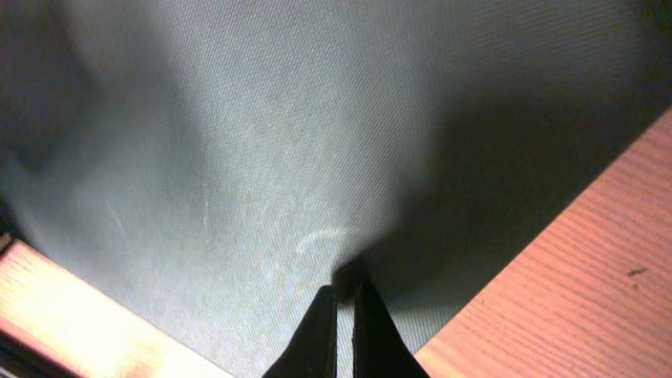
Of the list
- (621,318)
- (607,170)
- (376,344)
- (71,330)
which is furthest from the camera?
(71,330)

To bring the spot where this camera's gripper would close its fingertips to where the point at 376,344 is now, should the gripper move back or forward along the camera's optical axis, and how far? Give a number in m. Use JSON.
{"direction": "back", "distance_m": 0.028}

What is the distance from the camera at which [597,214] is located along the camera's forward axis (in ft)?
0.501

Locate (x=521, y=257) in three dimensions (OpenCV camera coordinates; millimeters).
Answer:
(93, 35, 168)

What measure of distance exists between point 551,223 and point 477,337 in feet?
0.253

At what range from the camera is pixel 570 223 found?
0.514ft

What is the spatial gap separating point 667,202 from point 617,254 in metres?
0.030

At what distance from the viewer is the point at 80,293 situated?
0.832ft

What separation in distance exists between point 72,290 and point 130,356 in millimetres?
68

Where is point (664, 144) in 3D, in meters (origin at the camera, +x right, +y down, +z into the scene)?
(0.135, -0.017, 0.138)

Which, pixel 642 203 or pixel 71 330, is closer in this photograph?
pixel 642 203

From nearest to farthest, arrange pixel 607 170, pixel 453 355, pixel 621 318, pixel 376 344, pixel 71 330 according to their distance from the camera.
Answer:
pixel 376 344 < pixel 607 170 < pixel 621 318 < pixel 453 355 < pixel 71 330

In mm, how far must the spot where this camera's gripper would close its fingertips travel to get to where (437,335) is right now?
127

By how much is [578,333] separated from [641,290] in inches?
1.42

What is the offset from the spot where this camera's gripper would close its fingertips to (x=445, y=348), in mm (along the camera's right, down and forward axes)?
(66, 58, 102)

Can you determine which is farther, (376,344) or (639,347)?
(639,347)

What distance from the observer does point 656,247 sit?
15.2cm

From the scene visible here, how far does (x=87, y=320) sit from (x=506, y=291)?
299 mm

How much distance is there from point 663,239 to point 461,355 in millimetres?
113

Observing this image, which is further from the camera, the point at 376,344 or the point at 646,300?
the point at 646,300

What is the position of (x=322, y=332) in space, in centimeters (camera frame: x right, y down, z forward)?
(-0.2, 3.0, 6.9)

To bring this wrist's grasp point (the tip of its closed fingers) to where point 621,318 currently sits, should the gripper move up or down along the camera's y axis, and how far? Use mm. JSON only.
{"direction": "down", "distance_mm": 30}

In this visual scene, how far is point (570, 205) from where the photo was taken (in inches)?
6.06

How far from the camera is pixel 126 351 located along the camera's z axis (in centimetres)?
26.6

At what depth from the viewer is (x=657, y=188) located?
0.472 ft

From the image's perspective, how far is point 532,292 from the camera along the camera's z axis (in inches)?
6.79

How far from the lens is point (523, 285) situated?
0.565ft
